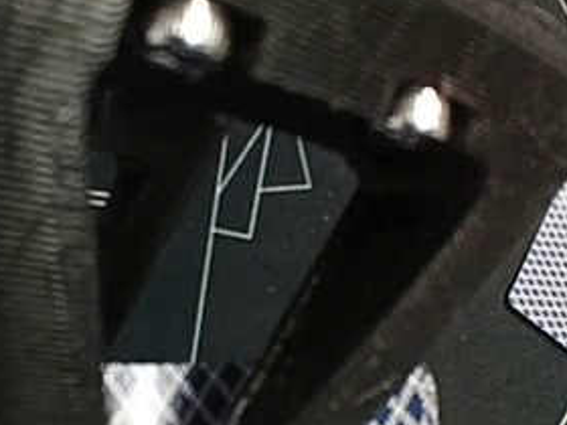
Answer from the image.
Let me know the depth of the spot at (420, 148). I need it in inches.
It's roughly 2.2 in from the lens.

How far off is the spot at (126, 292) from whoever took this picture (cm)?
It's 12.3 cm away.

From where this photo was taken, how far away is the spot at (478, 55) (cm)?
Around 5.3 cm.

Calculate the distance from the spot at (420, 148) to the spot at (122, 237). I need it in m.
Roughly 0.078 m in a straight line.

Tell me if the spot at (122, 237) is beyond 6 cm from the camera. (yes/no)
Yes

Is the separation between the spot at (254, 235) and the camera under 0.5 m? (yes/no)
Yes

